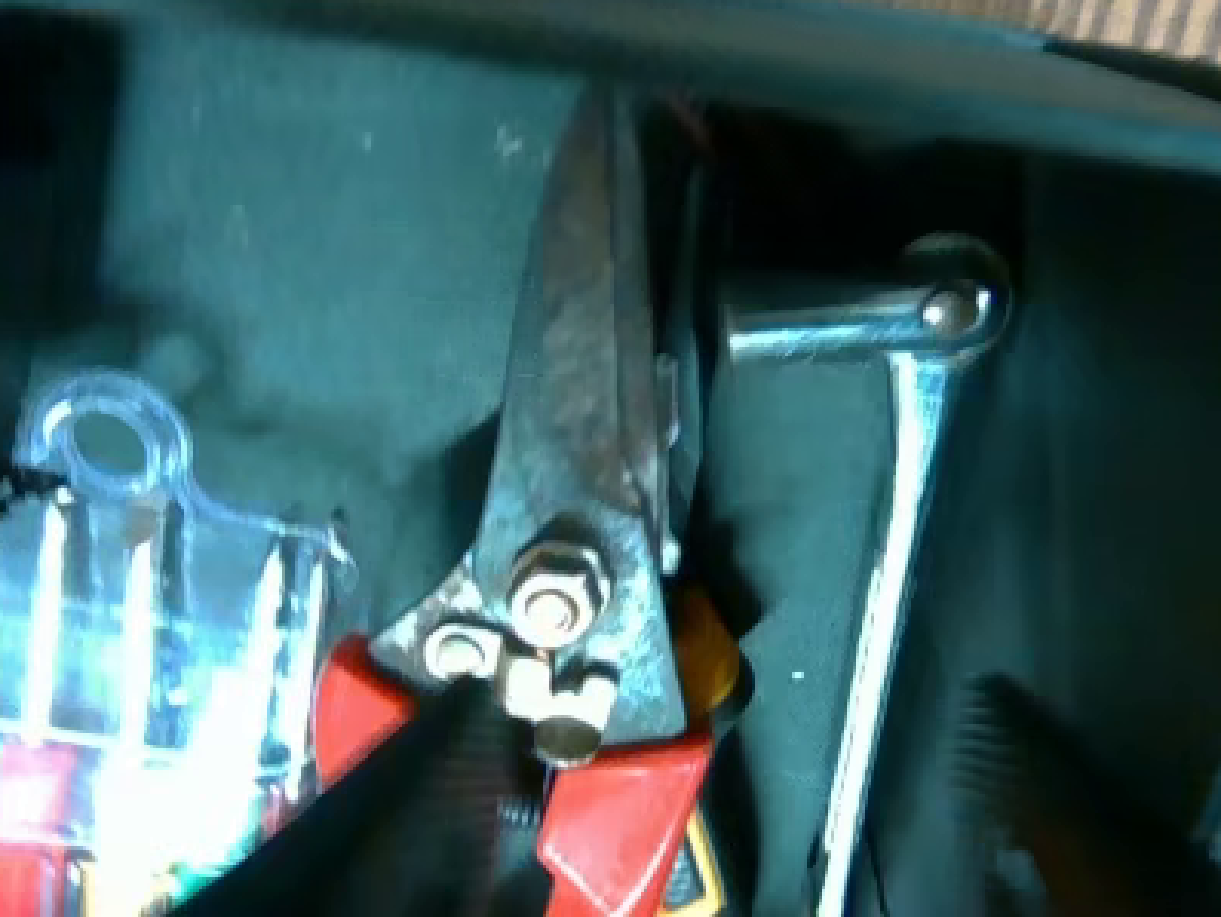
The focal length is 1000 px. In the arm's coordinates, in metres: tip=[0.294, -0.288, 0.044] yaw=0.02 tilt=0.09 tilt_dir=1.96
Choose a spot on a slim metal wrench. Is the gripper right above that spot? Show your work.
Slim metal wrench: pixel (900, 550)
Where the gripper would land: (745, 481)
Gap right in the image ≈ 0.023 m
Gap up in the image ≈ -0.010 m
Image right, in the arm's axes = (cos(yaw), sin(yaw)) = (cos(0.02), sin(0.02)) = (1.000, 0.020)
Image up, in the arm's axes = (-sin(yaw), cos(yaw)) = (-0.020, 1.000)
Move = gap right × image right + gap up × image up = 0.023 × (1.000, 0.020) + (-0.010) × (-0.020, 1.000) = (0.023, -0.010) m
Target = tip + move = (0.294, -0.288) + (0.023, -0.010) = (0.317, -0.298) m
Distance to move = √(0.023² + (-0.010)²) = 0.025 m
Lined up (within 0.02 m)? 0.025 ≥ 0.02, so no
